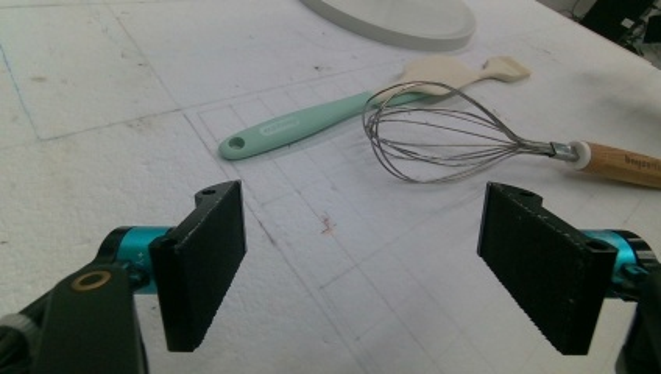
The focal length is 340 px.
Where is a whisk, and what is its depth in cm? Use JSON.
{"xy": [470, 141], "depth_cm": 23.3}
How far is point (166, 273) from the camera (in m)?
0.067
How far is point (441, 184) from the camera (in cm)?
19.6
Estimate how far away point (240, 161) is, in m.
0.171
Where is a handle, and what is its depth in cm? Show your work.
Pixel: (622, 165)
Endpoints: (612, 178), (619, 150)
Apparent span = sqrt((619 - 612)^2 + (178 - 150)^2) = 29 px
Actual span: about 2.0 cm
Depth = focal length * actual span / apparent span = 340 * 2.0 / 29 = 23.4 cm
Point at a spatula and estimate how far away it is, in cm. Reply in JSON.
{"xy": [282, 130], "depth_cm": 18.2}
